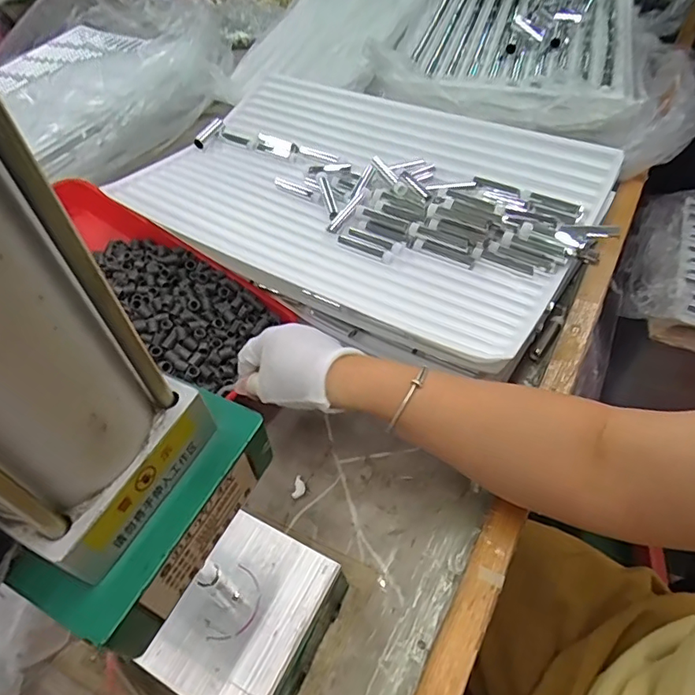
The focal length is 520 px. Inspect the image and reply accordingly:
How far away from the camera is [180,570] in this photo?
0.203 m

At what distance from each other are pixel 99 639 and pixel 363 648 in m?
0.271

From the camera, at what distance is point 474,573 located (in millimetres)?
402

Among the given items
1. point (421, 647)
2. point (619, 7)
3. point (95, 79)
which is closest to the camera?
point (421, 647)

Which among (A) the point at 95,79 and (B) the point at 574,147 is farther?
(A) the point at 95,79

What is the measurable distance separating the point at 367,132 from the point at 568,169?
9.76 inches

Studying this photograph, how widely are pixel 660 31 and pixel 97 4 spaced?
1109 mm

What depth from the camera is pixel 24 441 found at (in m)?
0.151

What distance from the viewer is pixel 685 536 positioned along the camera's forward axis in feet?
1.062

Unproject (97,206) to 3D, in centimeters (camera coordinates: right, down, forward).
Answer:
(-32.9, -18.6, 69.0)

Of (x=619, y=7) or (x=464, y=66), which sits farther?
(x=619, y=7)

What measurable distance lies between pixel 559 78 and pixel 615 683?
66.1cm

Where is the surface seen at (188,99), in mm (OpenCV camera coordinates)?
(-275, -430, 908)

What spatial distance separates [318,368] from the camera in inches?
16.44

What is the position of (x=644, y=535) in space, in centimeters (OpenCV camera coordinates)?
(19.3, 12.2, 34.1)

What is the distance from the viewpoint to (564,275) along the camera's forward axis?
0.501m

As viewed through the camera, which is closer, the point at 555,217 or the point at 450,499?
the point at 450,499

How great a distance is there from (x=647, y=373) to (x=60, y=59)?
120.9 centimetres

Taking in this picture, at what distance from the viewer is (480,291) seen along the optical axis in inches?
19.38

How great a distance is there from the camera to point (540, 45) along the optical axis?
0.767m

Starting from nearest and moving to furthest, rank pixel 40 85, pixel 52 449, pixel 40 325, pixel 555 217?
1. pixel 40 325
2. pixel 52 449
3. pixel 555 217
4. pixel 40 85

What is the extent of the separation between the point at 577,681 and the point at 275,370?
343mm

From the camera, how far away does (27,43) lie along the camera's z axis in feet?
3.375
